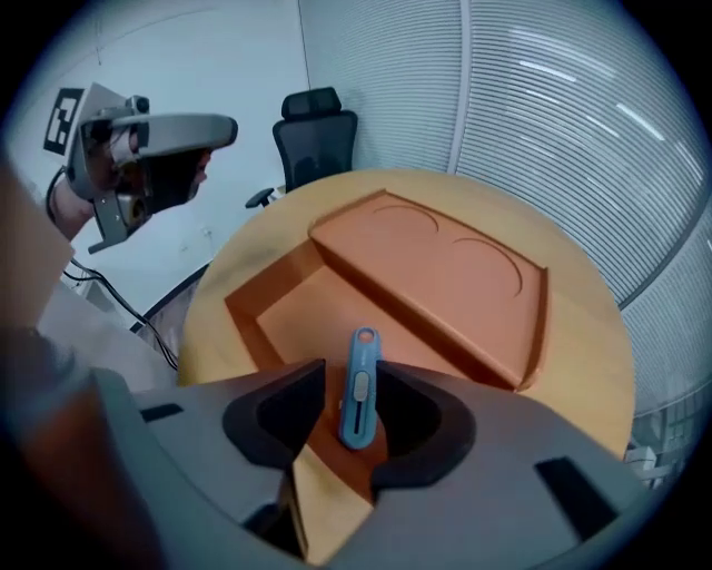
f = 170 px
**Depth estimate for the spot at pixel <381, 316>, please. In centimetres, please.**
Approx. 17 centimetres.

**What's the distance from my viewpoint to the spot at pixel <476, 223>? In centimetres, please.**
Approx. 33 centimetres.

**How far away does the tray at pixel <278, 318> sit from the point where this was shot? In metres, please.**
Approx. 0.19 metres.

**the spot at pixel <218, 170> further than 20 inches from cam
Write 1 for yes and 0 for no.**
1

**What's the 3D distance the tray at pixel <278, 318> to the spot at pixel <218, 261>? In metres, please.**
Approx. 0.22 metres.

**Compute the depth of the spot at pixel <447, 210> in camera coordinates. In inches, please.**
Approx. 14 inches.

